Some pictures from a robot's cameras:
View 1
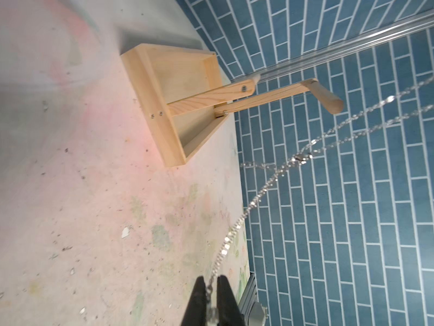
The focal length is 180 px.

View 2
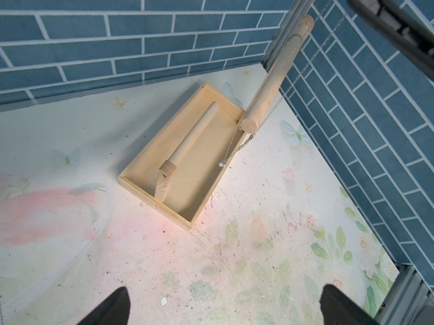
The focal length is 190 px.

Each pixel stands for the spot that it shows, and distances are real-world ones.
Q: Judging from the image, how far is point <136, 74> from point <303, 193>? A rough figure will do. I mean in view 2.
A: ~19 in
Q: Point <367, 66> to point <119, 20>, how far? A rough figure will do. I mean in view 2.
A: ~21 in
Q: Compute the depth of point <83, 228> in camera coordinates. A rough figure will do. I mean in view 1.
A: ~7 in
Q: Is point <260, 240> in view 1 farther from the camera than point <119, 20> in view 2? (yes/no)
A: yes
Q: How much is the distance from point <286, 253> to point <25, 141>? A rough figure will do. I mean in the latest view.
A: ~21 in
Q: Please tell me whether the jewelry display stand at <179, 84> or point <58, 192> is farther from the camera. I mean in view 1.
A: the jewelry display stand at <179, 84>
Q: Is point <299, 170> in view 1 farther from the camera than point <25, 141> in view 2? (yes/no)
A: yes
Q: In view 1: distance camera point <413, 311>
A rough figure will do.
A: ~21 in
